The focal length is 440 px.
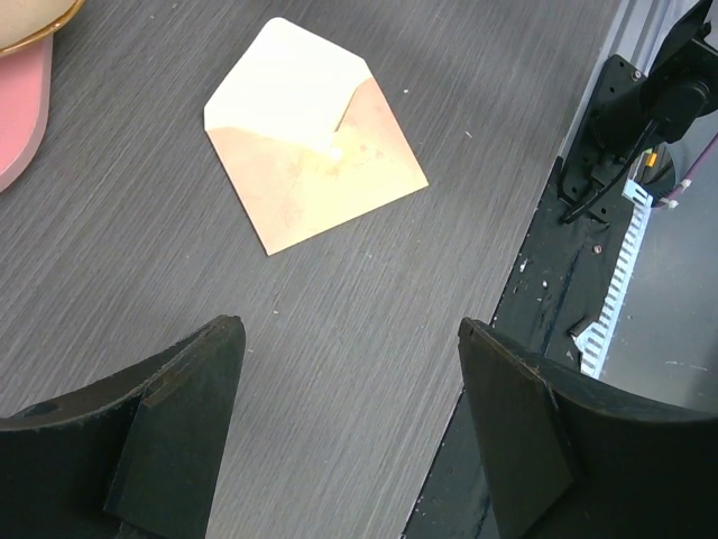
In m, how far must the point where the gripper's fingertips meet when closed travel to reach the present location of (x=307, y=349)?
0.20

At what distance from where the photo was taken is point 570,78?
0.48m

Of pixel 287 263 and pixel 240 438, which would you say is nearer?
pixel 240 438

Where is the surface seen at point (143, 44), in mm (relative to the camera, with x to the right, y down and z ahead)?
(-173, -181, 347)

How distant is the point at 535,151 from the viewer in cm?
44.7

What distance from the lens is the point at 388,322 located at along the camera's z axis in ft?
1.21

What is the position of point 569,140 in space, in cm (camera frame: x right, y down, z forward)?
(22.2, -13.9, 46.4)

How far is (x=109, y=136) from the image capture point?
32.8 cm

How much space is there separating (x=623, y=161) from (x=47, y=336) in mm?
540

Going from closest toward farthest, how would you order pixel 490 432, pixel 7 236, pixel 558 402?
pixel 558 402 < pixel 490 432 < pixel 7 236

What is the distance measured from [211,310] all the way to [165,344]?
0.04 metres

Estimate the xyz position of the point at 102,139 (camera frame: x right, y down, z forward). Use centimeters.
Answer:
(-19.2, -9.9, 32.6)

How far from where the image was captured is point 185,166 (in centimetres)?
34.1

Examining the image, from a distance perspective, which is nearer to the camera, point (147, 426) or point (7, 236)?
point (147, 426)

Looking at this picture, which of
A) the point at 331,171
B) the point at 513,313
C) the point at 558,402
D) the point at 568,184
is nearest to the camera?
the point at 558,402

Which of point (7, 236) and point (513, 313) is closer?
point (7, 236)

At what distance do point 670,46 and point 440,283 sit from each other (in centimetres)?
27.4

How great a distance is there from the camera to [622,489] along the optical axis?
0.199ft

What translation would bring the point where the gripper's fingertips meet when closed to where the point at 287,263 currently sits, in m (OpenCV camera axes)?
(-0.054, -0.025, 0.203)

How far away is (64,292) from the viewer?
0.991 feet

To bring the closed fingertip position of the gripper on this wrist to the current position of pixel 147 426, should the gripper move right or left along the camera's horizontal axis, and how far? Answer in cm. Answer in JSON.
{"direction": "left", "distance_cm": 3.6}

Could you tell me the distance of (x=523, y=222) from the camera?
1.403 ft

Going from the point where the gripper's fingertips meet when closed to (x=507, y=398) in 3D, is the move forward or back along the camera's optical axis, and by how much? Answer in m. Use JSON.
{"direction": "back", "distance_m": 0.048}

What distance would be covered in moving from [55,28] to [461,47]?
34.6 cm

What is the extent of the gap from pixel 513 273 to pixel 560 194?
0.338 feet

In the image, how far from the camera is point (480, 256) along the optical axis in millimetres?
406

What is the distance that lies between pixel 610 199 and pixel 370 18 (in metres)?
0.30
